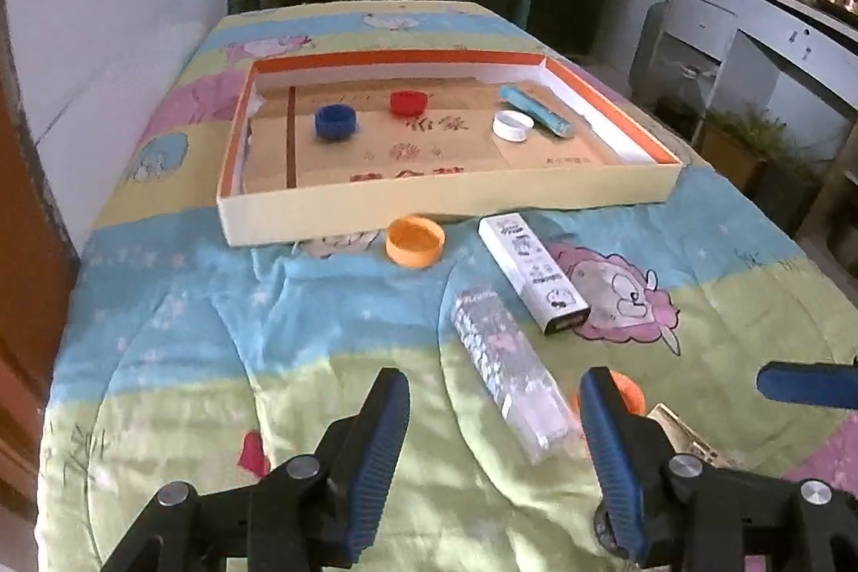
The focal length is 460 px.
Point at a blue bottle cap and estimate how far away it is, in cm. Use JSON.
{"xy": [336, 122], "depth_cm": 30.3}
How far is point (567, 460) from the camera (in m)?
0.164
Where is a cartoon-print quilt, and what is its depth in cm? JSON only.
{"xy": [208, 360], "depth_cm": 16.4}
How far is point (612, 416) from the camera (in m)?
0.095
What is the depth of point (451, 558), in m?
0.130
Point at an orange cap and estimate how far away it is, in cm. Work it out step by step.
Location: (414, 240)
Endpoints: (385, 242), (443, 242)
Size in the image = 443 - 385 = 58 px
Physical size ~ 3.1 cm
Distance from the camera = focal length * physical size / size in the image = 460 * 3.1 / 58 = 24.6 cm
